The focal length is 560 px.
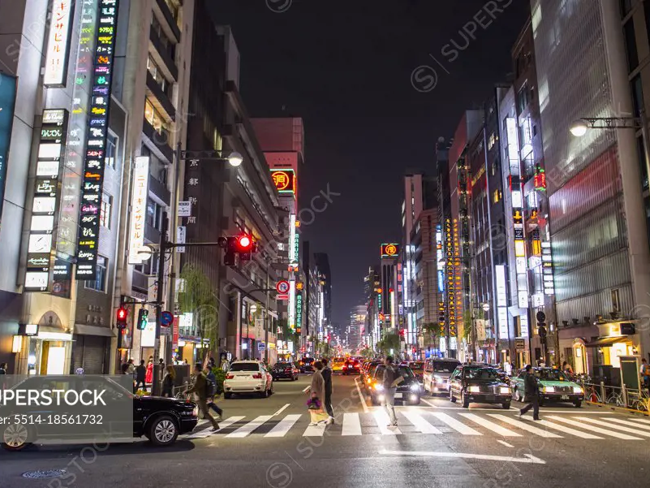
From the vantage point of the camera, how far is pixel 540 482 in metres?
8.43

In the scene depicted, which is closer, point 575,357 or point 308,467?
point 308,467

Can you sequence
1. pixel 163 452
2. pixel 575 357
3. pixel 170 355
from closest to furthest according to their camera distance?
pixel 163 452, pixel 170 355, pixel 575 357

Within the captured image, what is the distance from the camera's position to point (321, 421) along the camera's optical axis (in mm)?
16570

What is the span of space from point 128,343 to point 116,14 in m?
19.5

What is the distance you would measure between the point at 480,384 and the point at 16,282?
1976cm

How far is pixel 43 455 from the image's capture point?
11526 millimetres

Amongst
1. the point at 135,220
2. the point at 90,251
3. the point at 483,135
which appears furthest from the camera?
the point at 483,135

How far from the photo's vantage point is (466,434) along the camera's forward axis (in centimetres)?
1389

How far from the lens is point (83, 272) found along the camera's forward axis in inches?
1093

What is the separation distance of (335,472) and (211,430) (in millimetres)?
6949

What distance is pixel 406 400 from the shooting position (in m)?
24.0

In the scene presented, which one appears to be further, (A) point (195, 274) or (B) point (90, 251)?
(A) point (195, 274)

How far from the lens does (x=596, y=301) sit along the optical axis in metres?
39.7

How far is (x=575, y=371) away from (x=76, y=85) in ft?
130

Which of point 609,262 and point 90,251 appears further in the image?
point 609,262

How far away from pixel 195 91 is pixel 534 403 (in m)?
44.1

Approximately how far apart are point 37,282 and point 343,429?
53.0 feet

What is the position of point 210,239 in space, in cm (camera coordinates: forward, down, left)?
(5468, -47, 1112)

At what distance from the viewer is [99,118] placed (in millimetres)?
28695

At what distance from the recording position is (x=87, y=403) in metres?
12.0

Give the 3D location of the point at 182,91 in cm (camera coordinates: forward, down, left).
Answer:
(4861, -1319, 1233)

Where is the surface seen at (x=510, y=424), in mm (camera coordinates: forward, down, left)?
(16224, 5279, -5449)
